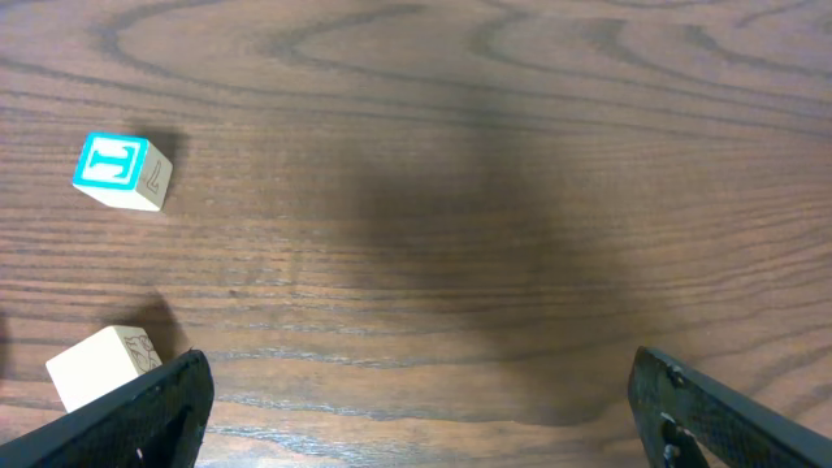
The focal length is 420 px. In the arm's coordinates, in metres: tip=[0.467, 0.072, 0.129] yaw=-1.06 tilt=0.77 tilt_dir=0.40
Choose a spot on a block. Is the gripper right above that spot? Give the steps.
Block: pixel (122, 170)
Where the gripper would land: (386, 381)
Offset right in the image: about -0.137 m
Offset up in the image: about 0.099 m
Image right, in the arm's axes = (cos(yaw), sin(yaw)) = (cos(-1.06), sin(-1.06)) = (0.489, -0.872)
Image up, in the arm's axes = (-sin(yaw), cos(yaw)) = (0.872, 0.489)
Move = offset right * image right + offset up * image up = -0.137 * (0.489, -0.872) + 0.099 * (0.872, 0.489) = (0.019, 0.168) m
New position = tip + move = (0.467, 0.072) + (0.019, 0.168) = (0.486, 0.240) m
Length of the move = sqrt(0.019^2 + 0.168^2) = 0.169 m
Lined up (within 0.02 m)? 0.169 >= 0.02, so no
